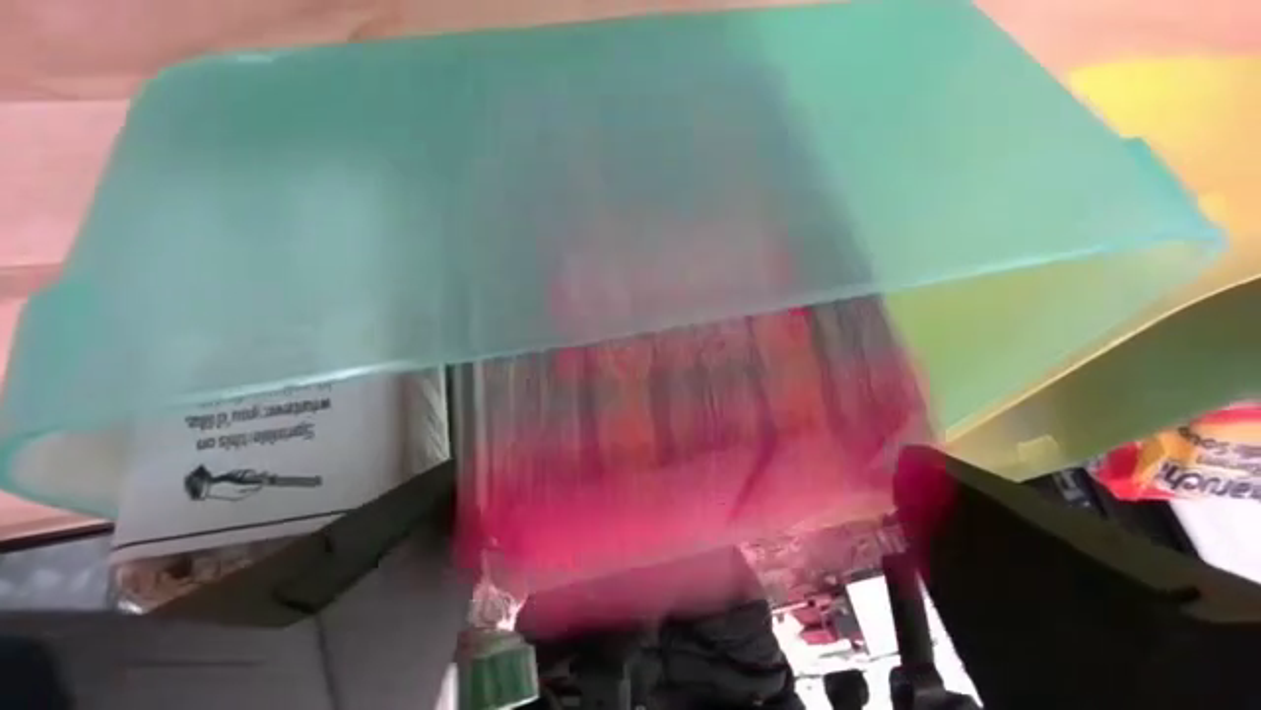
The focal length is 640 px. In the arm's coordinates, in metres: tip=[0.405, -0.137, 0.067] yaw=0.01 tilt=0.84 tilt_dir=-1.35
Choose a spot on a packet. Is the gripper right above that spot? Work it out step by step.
Packet: at (670, 434)
Going straight down, the gripper lands at: (601, 137)
Error right in the image ≈ -0.005 m (as if seen from straight overhead; perspective puts the point's pixel right of the landing spot)
Error up in the image ≈ 0.023 m (as if seen from straight overhead; perspective puts the point's pixel below the landing spot)
Image right, in the arm's axes = (cos(yaw), sin(yaw)) = (cos(0.01), sin(0.01)) = (1.000, 0.010)
Image up, in the arm's axes = (-sin(yaw), cos(yaw)) = (-0.010, 1.000)
Move = error right · image right + error up · image up = -0.005 · (1.000, 0.010) + 0.023 · (-0.010, 1.000) = (-0.005, 0.023) m
New position = tip + move = (0.405, -0.137) + (-0.005, 0.023) = (0.400, -0.114) m
Distance to move = √((-0.005)² + 0.023²) = 0.024 m
Lined up (within 0.02 m)? 0.024 ≥ 0.02, so no
